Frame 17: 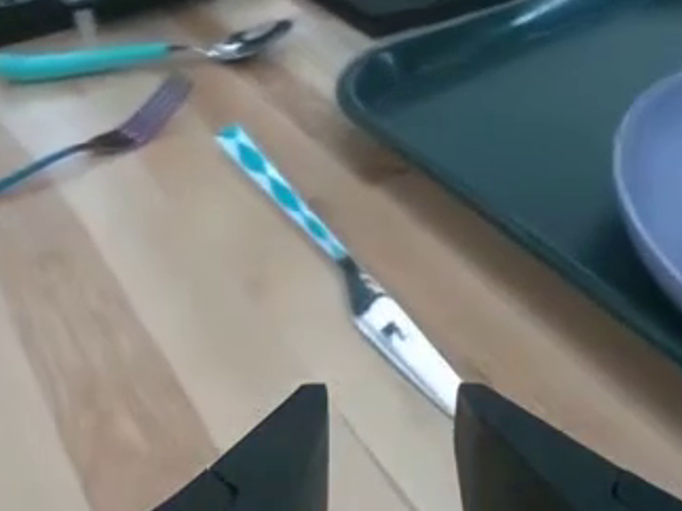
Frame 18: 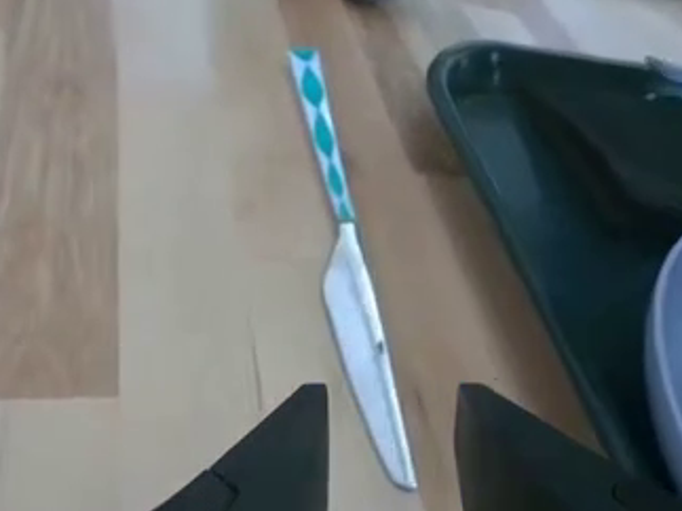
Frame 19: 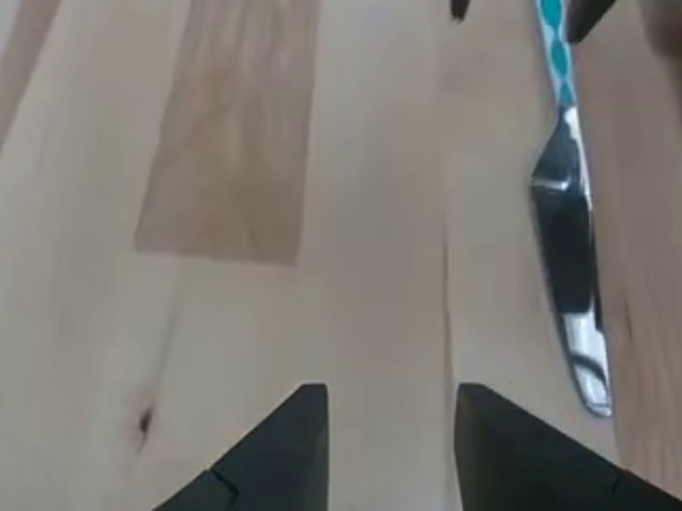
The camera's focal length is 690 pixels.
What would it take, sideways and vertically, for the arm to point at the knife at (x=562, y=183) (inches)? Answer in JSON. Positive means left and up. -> {"left_in": -2.5, "up_in": 0.4}
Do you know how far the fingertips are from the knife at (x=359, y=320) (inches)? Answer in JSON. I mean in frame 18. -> {"answer_in": 5.4}
